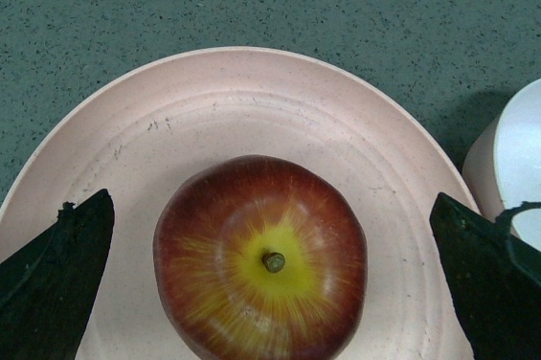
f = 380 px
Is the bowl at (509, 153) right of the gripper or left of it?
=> right
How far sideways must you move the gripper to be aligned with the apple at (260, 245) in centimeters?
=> 0.2 cm to the left
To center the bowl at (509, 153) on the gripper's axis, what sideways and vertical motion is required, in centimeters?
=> 14.4 cm to the right, 4.8 cm down
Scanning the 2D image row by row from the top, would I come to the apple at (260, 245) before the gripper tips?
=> no
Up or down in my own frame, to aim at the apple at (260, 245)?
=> down
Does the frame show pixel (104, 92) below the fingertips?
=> no
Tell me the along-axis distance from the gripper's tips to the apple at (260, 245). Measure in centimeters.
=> 0.8 cm
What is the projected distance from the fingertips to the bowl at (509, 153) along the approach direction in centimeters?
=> 9.9 cm
